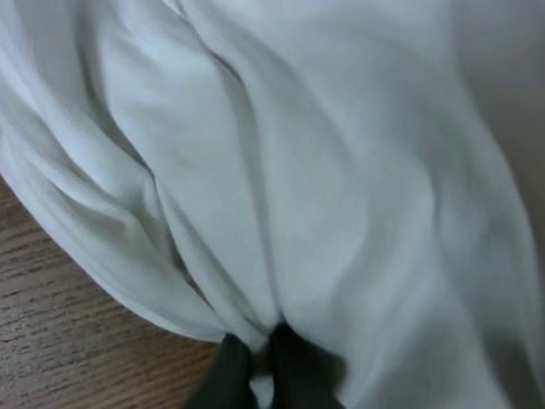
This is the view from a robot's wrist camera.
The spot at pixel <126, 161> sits 10 cm from the camera.
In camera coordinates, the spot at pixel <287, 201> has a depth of 10 cm.
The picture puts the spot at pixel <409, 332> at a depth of 10 cm.
